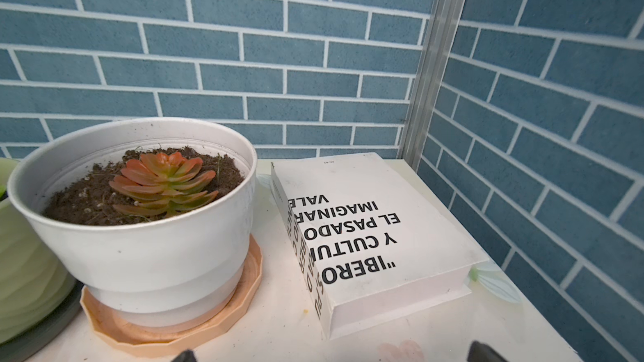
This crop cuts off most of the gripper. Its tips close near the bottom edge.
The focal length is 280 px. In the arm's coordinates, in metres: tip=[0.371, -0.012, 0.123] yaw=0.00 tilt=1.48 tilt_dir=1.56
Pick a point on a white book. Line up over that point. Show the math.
White book: pixel (387, 258)
Spot straight below the gripper: below the picture
Gap right in the picture ≈ 0.061 m
Gap up in the picture ≈ 0.135 m
Picture right, in the arm's axes = (cos(yaw), sin(yaw)) = (cos(0.00), sin(0.00)) = (1.000, 0.000)
Picture up, in the arm's axes = (-sin(yaw), cos(yaw)) = (0.000, 1.000)
Move = gap right × picture right + gap up × picture up = 0.061 × (1.000, 0.000) + 0.135 × (0.000, 1.000) = (0.061, 0.135) m
Target = tip + move = (0.371, -0.012) + (0.061, 0.135) = (0.432, 0.123) m
Length of the move = √(0.061² + 0.135²) = 0.148 m
Lined up to begin with (within 0.02 m)? 0.148 ≥ 0.02, so no
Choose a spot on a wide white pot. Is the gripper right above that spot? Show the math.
Wide white pot: pixel (160, 270)
Spot straight below the gripper: below the picture
Gap right in the picture ≈ -0.094 m
Gap up in the picture ≈ 0.060 m
Picture right, in the arm's axes = (cos(yaw), sin(yaw)) = (cos(0.00), sin(0.00)) = (1.000, 0.000)
Picture up, in the arm's axes = (-sin(yaw), cos(yaw)) = (0.000, 1.000)
Move = gap right × picture right + gap up × picture up = -0.094 × (1.000, 0.000) + 0.060 × (0.000, 1.000) = (-0.094, 0.060) m
Target = tip + move = (0.371, -0.012) + (-0.094, 0.060) = (0.277, 0.048) m
Length of the move = √((-0.094)² + 0.060²) = 0.112 m
Lined up (within 0.02 m)? 0.112 ≥ 0.02, so no
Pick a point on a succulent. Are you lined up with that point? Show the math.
Succulent: pixel (160, 180)
Spot straight below the gripper: below the picture
Gap right in the picture ≈ -0.115 m
Gap up in the picture ≈ 0.112 m
Picture right, in the arm's axes = (cos(yaw), sin(yaw)) = (cos(0.00), sin(0.00)) = (1.000, 0.000)
Picture up, in the arm's axes = (-sin(yaw), cos(yaw)) = (0.000, 1.000)
Move = gap right × picture right + gap up × picture up = -0.115 × (1.000, 0.000) + 0.112 × (0.000, 1.000) = (-0.115, 0.112) m
Target = tip + move = (0.371, -0.012) + (-0.115, 0.112) = (0.256, 0.100) m
Length of the move = √((-0.115)² + 0.112²) = 0.161 m
Lined up (within 0.02 m)? 0.161 ≥ 0.02, so no
